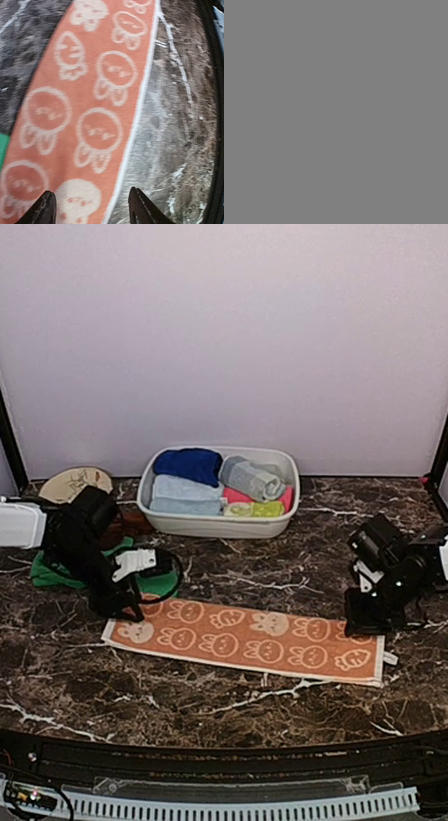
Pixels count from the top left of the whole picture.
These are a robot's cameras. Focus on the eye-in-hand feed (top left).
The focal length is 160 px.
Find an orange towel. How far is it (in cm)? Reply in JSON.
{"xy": [83, 102], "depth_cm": 17.4}
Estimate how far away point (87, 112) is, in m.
0.173
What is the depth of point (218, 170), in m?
0.196
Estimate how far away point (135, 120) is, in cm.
18.2
